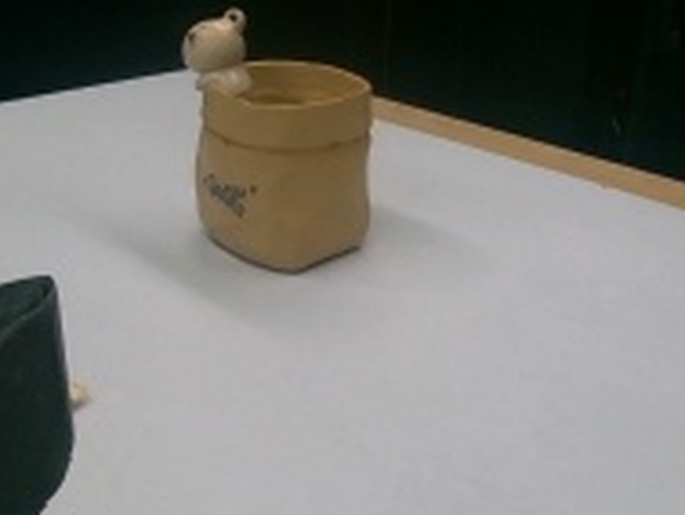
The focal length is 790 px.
What is the distance between the surface at (617, 357) and the surface at (48, 462), measured point to point? Answer in meters.
0.250 meters.
Depth of the surface at (657, 114) from the viewer? Answer in meters.
1.524 meters.
Which is nearer in depth, the surface at (617, 357) or the surface at (527, 509)?
The surface at (527, 509).
The surface at (63, 266) from the surface at (527, 509), distance? Answer in meters.
0.233 meters.
The surface at (193, 389) vs the surface at (63, 266), which is nearer the lens?
The surface at (193, 389).
